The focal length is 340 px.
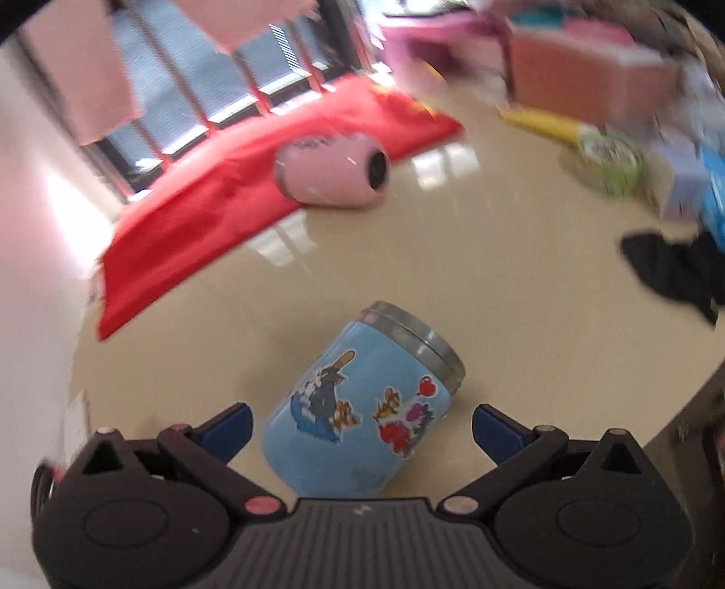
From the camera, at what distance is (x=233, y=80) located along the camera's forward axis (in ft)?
1.92

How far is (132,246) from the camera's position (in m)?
0.49

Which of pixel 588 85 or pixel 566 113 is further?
pixel 566 113

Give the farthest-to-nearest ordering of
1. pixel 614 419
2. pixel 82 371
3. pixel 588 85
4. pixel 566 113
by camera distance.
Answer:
pixel 82 371
pixel 566 113
pixel 588 85
pixel 614 419

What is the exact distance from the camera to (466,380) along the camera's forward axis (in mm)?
236

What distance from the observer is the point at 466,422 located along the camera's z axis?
221mm

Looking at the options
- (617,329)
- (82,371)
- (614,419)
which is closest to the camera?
(614,419)

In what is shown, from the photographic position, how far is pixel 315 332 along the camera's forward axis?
302 millimetres

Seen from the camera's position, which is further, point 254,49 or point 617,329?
point 254,49

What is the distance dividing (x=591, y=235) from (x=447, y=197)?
6.18 inches

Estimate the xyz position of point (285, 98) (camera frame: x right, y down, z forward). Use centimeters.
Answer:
(-19.9, -55.4, 67.1)

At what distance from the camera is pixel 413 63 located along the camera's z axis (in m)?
0.52

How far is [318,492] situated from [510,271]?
0.23 meters

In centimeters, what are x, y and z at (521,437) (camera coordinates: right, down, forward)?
(4.8, 3.5, 9.3)

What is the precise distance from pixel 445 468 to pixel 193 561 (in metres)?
0.20

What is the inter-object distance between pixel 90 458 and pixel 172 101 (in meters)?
0.83

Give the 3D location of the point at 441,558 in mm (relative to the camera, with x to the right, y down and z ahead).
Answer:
(12, 37, 43)

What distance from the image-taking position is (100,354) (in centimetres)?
42.3

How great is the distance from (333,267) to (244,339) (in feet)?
0.38

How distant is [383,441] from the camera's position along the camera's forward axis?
162 mm

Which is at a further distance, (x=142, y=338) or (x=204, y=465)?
(x=142, y=338)

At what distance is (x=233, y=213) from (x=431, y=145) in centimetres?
29.7

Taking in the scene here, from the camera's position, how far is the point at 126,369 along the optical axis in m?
0.38
